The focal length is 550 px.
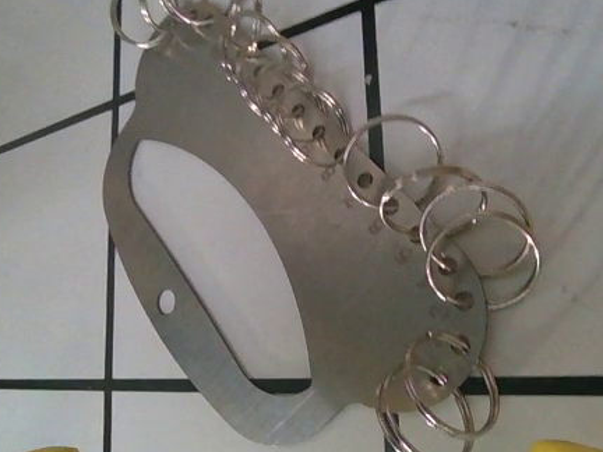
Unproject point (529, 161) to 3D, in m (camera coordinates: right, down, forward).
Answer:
(0.049, -0.014, 0.121)

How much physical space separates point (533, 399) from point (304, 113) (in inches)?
3.61

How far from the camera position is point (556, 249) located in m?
0.11

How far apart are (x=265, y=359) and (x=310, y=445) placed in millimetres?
26

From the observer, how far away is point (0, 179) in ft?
0.77

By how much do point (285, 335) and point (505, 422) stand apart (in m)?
0.06

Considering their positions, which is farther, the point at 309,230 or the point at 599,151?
the point at 309,230

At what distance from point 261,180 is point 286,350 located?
1.90 inches

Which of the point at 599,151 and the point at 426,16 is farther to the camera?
the point at 426,16

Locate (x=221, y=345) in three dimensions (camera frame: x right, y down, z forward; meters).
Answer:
(-0.023, 0.034, 0.156)

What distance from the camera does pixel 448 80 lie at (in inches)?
5.29

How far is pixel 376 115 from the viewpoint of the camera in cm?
14.3

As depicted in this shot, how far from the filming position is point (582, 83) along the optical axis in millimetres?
118

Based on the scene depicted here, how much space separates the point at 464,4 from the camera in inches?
5.36

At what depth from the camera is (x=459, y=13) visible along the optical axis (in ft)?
0.45

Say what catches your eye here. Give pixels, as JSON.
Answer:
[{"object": "keyring", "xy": [334, 250]}]

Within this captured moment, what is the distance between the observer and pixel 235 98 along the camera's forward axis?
0.551 ft
